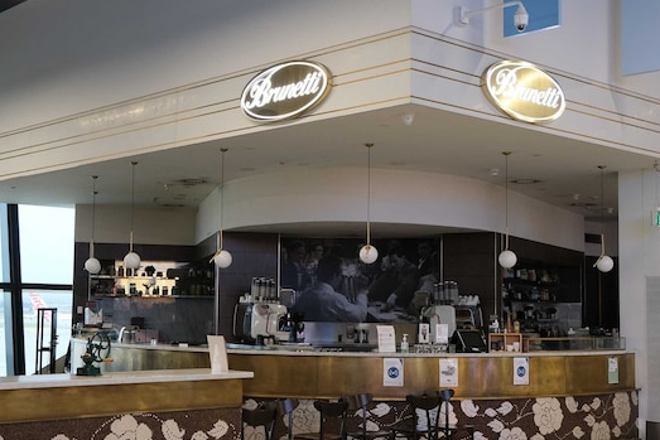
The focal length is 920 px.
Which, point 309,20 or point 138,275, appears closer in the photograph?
point 309,20

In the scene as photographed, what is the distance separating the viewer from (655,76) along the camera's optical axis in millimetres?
9840

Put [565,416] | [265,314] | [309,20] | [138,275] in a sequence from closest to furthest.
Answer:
[309,20] < [565,416] < [265,314] < [138,275]

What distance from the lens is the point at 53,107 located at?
35.5 feet

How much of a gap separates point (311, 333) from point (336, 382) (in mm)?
4136

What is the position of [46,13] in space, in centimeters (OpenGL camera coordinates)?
(-345, 251, -1106)

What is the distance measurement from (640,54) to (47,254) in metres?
10.0

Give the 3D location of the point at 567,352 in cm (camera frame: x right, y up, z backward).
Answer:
(246, -138, -967)

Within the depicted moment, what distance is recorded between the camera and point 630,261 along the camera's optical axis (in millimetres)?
10497

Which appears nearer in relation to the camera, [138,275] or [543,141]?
[543,141]

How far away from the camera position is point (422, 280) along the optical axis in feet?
42.2

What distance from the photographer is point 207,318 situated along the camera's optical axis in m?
13.8

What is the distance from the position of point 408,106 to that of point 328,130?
3.98 ft

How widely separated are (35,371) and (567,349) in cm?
856

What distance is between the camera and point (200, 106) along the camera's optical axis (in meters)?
8.96

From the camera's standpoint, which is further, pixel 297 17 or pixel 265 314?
pixel 265 314

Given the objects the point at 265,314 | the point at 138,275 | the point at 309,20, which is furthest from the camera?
the point at 138,275

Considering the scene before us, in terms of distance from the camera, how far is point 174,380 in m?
6.30

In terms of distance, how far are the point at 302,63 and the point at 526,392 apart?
13.3ft

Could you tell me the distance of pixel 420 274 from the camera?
12.9m

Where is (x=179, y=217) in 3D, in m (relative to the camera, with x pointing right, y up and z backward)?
(-2.46, 0.04, -14.99)

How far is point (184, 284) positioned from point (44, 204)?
279 cm

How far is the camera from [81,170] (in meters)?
10.8
